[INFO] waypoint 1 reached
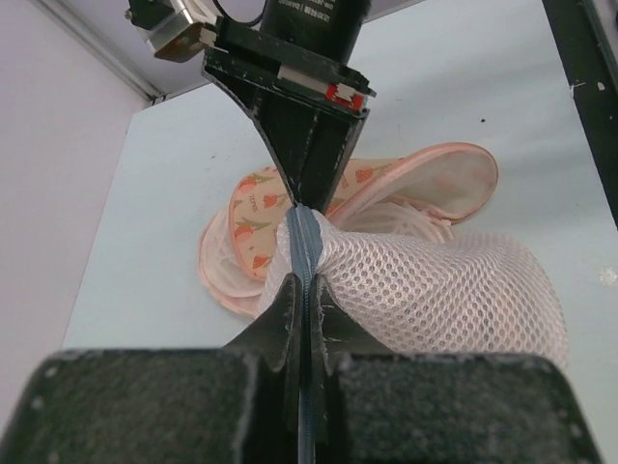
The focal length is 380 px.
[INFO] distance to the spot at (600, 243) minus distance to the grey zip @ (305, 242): 0.160 metres
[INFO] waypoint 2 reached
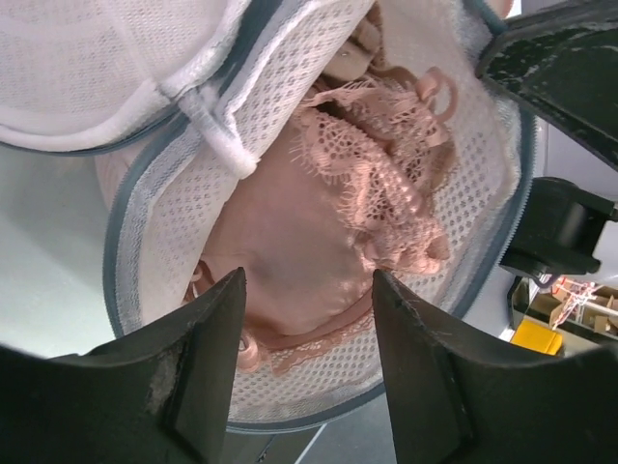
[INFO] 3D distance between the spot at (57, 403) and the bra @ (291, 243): 0.126 metres
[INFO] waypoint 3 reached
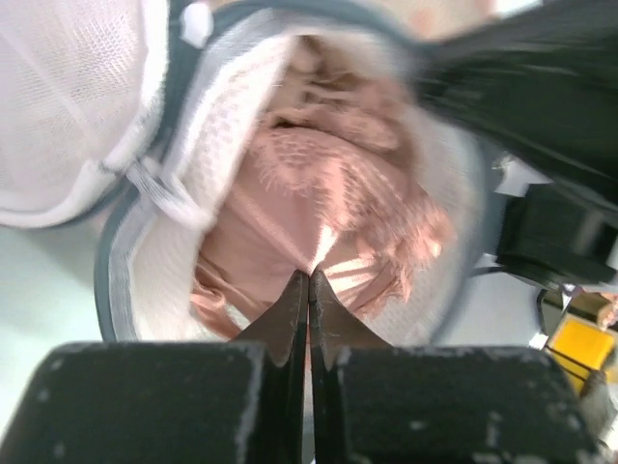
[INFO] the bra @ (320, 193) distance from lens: 0.145 metres
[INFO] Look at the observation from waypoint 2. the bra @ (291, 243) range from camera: 0.168 metres
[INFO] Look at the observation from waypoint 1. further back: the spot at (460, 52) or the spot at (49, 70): the spot at (49, 70)
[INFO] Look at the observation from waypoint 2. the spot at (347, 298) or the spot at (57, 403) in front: the spot at (57, 403)
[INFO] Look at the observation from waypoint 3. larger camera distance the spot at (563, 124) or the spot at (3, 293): the spot at (3, 293)
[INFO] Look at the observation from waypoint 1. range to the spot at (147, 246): 0.568 metres
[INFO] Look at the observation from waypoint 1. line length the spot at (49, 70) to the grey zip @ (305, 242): 0.668 metres
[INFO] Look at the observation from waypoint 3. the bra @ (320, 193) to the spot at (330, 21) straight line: 0.062 metres
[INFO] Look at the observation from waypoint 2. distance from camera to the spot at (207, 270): 0.173 metres
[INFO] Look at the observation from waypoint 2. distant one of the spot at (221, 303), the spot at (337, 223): the spot at (337, 223)
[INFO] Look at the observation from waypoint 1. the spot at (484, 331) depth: 0.155 metres
